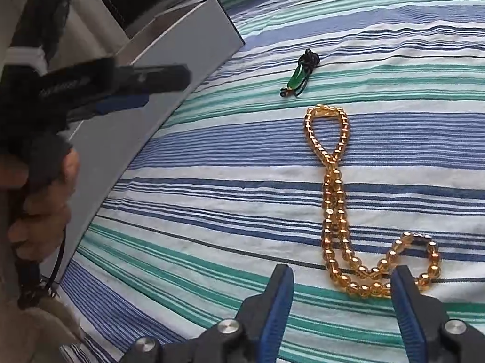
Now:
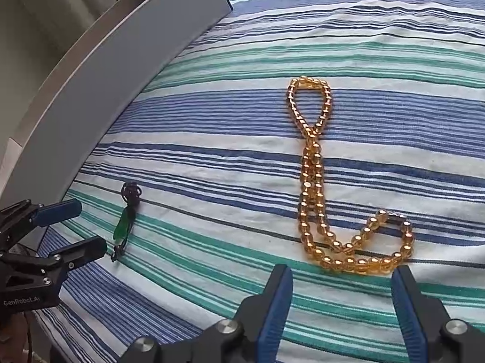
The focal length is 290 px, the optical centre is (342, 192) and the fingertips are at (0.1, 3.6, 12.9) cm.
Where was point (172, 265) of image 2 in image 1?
[197, 297]
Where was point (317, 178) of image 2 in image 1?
[339, 204]
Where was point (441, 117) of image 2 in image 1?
[458, 133]
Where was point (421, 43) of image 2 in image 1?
[433, 62]
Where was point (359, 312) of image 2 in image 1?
[387, 336]
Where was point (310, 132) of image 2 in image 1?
[329, 159]
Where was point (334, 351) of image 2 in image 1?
out of view
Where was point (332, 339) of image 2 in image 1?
out of view
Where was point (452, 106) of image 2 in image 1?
[469, 122]
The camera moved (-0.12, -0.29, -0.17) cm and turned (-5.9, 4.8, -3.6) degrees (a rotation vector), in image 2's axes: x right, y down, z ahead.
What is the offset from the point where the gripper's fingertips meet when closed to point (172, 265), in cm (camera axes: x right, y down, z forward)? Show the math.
In image 1: (197, 297)
Lens distortion: too large to triangulate
Depth by eye ~ 18.2 cm
Right of the camera ~ -12.5 cm
Down from the camera ~ 5.4 cm
From the fingertips = (right, down, depth) - fingertips = (-12.5, 5.4, 18.2) - (0.1, 3.6, 12.9) = (-12.6, 1.8, 5.3) cm
Between the fingers? no
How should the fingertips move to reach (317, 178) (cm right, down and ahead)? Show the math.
In image 1: (339, 204)
Lens distortion: small
Corrected for the turn = (339, 204) rotated by (5.9, -4.8, 3.6) degrees = (315, 173)
Disparity in y = 173 - 178 = -5 px, too small to triangulate
Depth by eye ~ 18.7 cm
Right of the camera = (x - centre x) * depth / focal length = (317 - 342) * 18.7 / 290 = -1.6 cm
Down from the camera = (y - centre y) * depth / focal length = (178 - 192) * 18.7 / 290 = -0.9 cm
From the fingertips = (right, down, depth) - fingertips = (-1.6, -0.9, 18.7) - (0.1, 3.6, 12.9) = (-1.7, -4.5, 5.8) cm
Between the fingers? no
